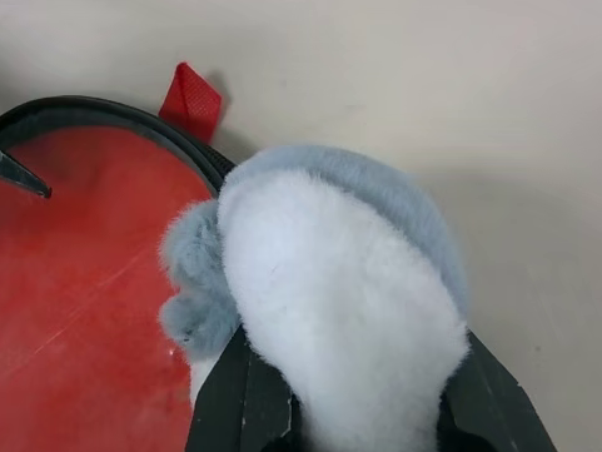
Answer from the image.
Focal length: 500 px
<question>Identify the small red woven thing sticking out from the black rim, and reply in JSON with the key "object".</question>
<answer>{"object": "fabric tab"}</answer>
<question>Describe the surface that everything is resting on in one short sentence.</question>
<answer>It is a plain, off-white surface.</answer>
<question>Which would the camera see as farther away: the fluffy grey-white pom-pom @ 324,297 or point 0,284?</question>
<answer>Point 0,284, by depth.</answer>
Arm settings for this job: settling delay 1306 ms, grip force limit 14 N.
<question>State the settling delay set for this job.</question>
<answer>1306 ms</answer>
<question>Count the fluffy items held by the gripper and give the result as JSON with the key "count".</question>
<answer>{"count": 1}</answer>
